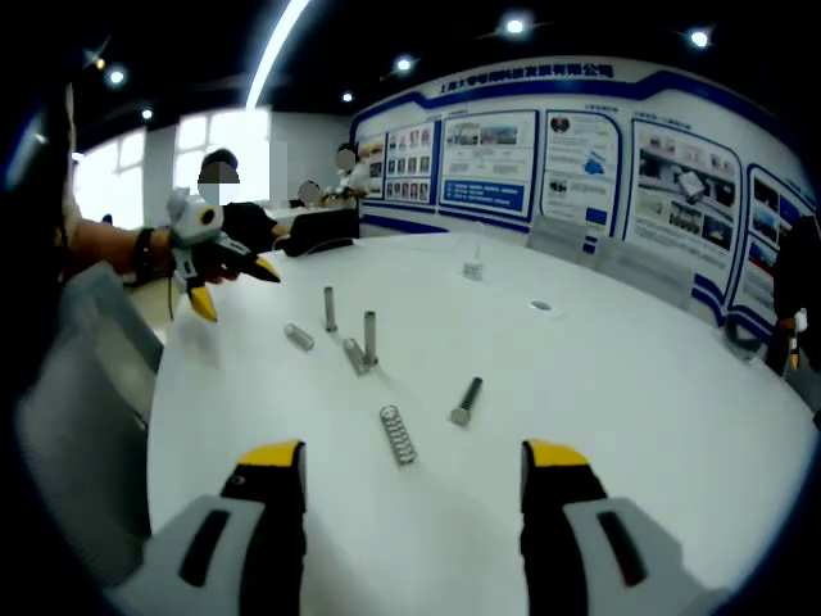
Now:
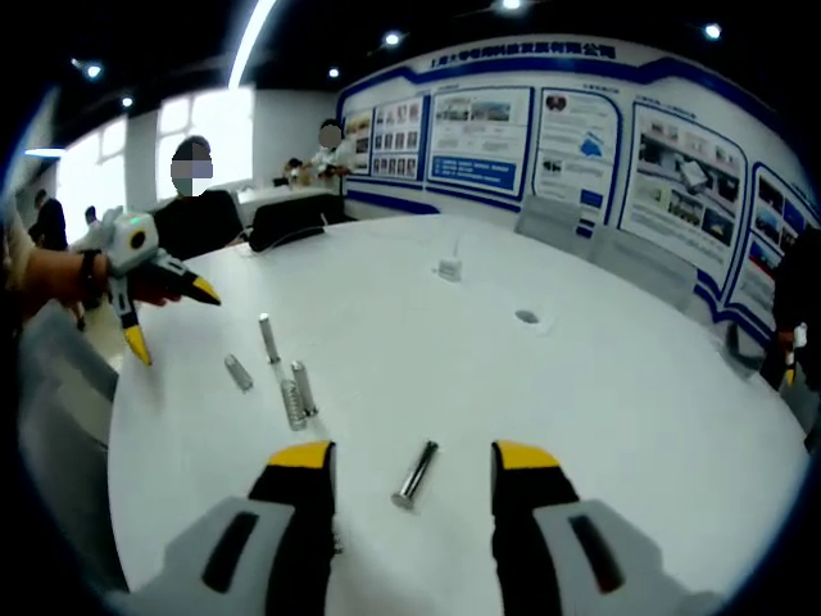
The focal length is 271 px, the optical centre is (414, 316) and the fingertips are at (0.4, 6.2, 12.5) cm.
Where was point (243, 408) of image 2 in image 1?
[304, 363]
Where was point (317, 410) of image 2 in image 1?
[377, 360]
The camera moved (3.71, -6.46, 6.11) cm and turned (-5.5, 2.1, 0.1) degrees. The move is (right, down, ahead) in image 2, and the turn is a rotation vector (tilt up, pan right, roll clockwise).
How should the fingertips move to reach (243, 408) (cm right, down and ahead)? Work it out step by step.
In image 1: (304, 363)
Lens distortion: too large to triangulate
Estimated depth ≈ 21.1 cm
Right of the camera ≈ -16.5 cm
Down from the camera ≈ 8.8 cm
From the fingertips = (right, down, depth) - fingertips = (-16.5, 8.8, 21.1) - (0.4, 6.2, 12.5) = (-16.9, 2.6, 8.6) cm
Would the fingertips close on that exact spot? no
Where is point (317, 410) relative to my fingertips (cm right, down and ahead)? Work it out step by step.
In image 1: (377, 360)
Lens distortion: too large to triangulate
Estimated depth ≈ 22.5 cm
Right of the camera ≈ -8.9 cm
Down from the camera ≈ 8.5 cm
From the fingertips = (right, down, depth) - fingertips = (-8.9, 8.5, 22.5) - (0.4, 6.2, 12.5) = (-9.3, 2.3, 10.0) cm
Would the fingertips close on that exact spot? no
